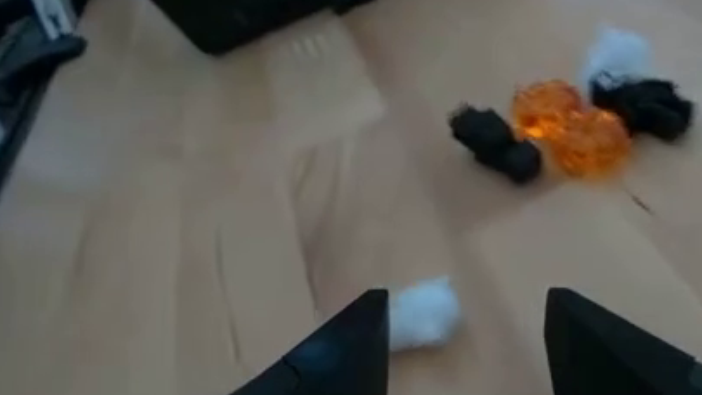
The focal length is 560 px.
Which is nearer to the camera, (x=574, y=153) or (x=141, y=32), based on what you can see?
(x=574, y=153)

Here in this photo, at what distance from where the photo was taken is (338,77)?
0.896 ft

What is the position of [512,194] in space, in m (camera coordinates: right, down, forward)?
(0.051, -0.001, 0.174)

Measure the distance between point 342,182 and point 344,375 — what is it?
0.15m

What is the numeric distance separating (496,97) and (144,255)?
5.85 inches

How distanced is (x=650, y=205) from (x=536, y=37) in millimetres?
109

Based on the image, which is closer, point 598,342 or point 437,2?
point 598,342

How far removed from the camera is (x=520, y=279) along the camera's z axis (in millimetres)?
151

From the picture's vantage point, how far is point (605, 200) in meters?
0.16

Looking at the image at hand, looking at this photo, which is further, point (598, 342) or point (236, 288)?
point (236, 288)

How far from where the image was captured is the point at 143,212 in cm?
25.2

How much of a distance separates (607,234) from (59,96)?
0.37 m

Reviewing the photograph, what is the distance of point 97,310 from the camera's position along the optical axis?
0.21 m

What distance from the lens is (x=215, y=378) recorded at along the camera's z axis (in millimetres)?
168

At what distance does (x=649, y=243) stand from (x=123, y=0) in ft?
1.64

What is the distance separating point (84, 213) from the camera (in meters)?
0.27

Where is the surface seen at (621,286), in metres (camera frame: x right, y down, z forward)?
(0.069, 0.023, 0.137)

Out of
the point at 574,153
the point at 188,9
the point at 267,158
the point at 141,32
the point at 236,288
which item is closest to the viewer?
the point at 574,153

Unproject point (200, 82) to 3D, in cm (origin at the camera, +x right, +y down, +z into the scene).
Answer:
(-8.3, -6.4, 33.1)

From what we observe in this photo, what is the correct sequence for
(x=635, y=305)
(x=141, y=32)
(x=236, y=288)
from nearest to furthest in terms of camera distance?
(x=635, y=305), (x=236, y=288), (x=141, y=32)

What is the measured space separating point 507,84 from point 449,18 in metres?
0.07

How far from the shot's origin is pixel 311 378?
0.07 m

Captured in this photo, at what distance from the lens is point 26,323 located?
0.23 metres
